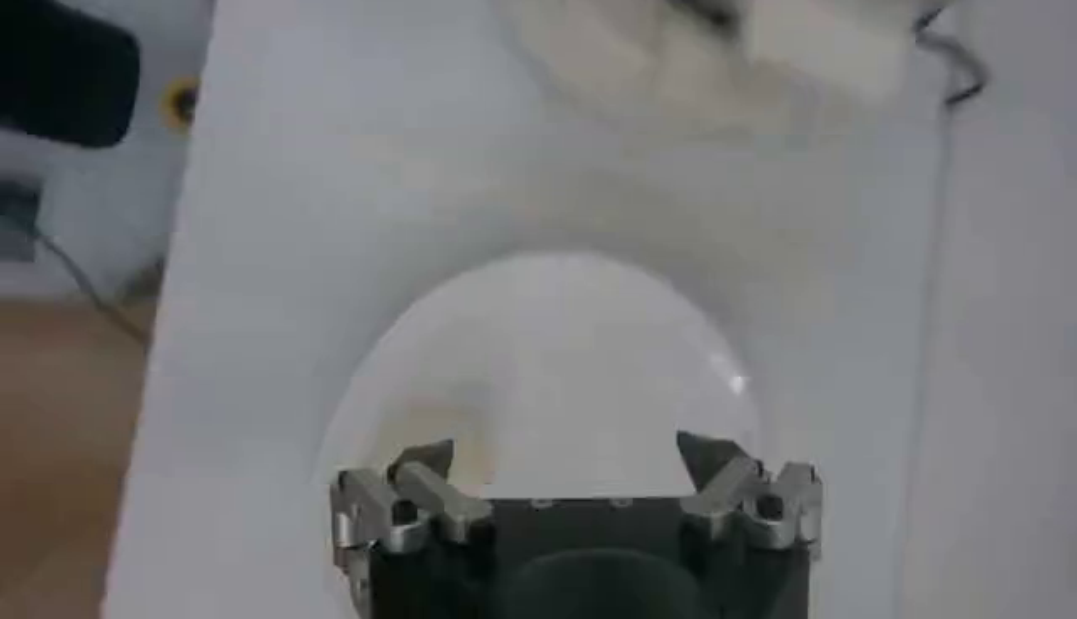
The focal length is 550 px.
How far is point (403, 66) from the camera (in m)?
0.36
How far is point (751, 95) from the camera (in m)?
0.28
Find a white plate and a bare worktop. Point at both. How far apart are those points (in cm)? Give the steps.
White plate: pixel (539, 364), depth ≈ 37.9 cm
Bare worktop: pixel (254, 253), depth ≈ 33.7 cm
Offset in the image plane ≈ 18.9 cm
Depth offset = 37.9 - 33.7 = 4.2 cm
Straight-line distance = √(offset in the image plane² + depth offset²) = √(18.9² + 4.2²) = 19.4 cm
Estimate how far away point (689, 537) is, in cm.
12.5
